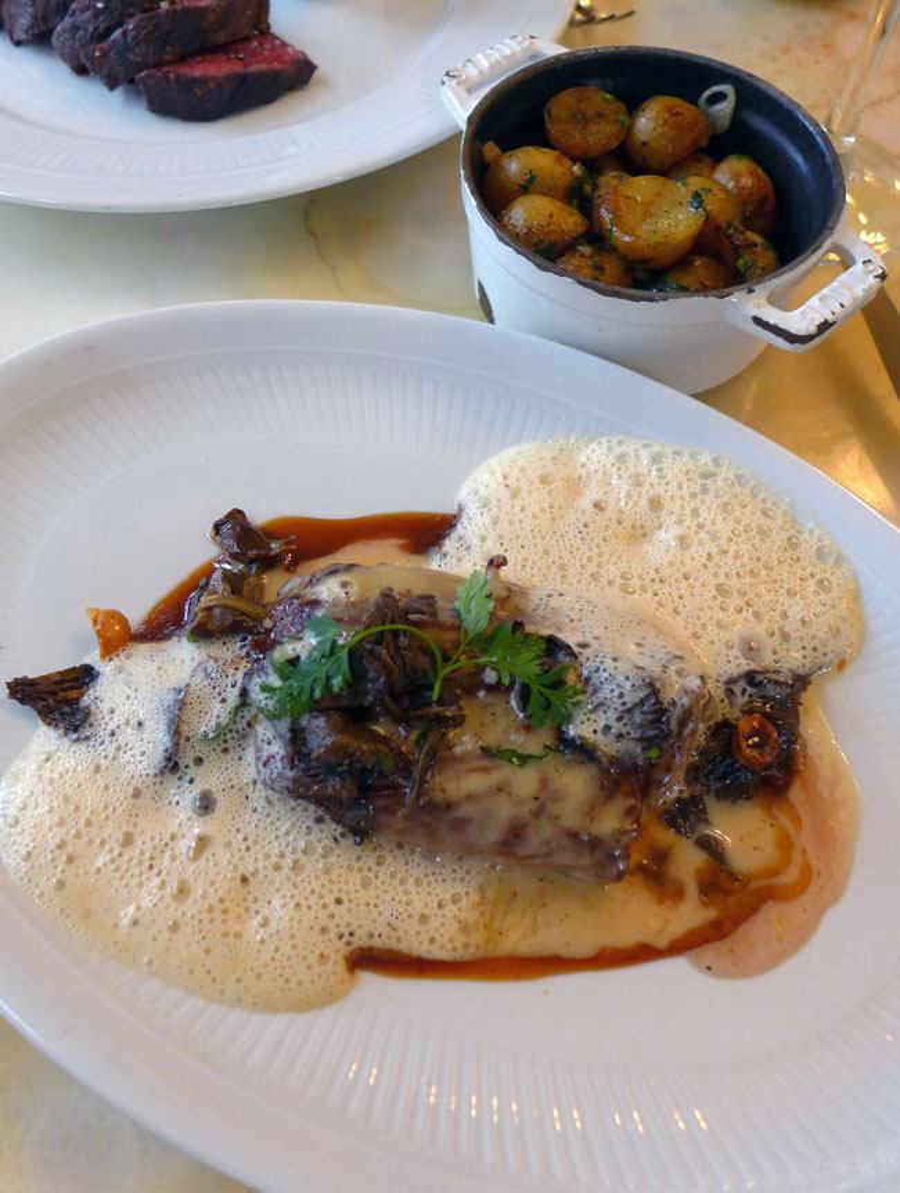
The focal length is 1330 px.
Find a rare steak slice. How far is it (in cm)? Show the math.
Position in the image: (226, 79)
Edge pixels: (144, 97), (312, 61)
Size in the image = sqrt((312 - 144)^2 + (97 - 61)^2) = 172 px
Physical size: about 6.3 cm
Depth = focal length * physical size / size in the image = 1330 * 6.3 / 172 = 48.7 cm
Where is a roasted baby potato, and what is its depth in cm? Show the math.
Position in the image: (652, 220)
Edge pixels: (607, 199), (695, 238)
Size in the image = sqrt((695 - 607)^2 + (238 - 199)^2) = 96 px
Physical size: about 2.9 cm
Depth = focal length * physical size / size in the image = 1330 * 2.9 / 96 = 40.2 cm
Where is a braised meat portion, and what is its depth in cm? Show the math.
Position in the image: (443, 735)
Edge pixels: (272, 608), (626, 849)
Size in the image = sqrt((626 - 272)^2 + (849 - 608)^2) = 428 px
Physical size: about 11.3 cm
Depth = focal length * physical size / size in the image = 1330 * 11.3 / 428 = 35.1 cm
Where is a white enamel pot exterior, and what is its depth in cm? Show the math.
Position in the image: (634, 314)
Edge pixels: (447, 103), (855, 310)
Size in the image = sqrt((855 - 447)^2 + (310 - 103)^2) = 458 px
Physical size: about 14.3 cm
Depth = focal length * physical size / size in the image = 1330 * 14.3 / 458 = 41.5 cm
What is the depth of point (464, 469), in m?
0.42
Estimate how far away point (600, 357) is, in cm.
42.3
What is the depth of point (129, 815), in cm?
36.7
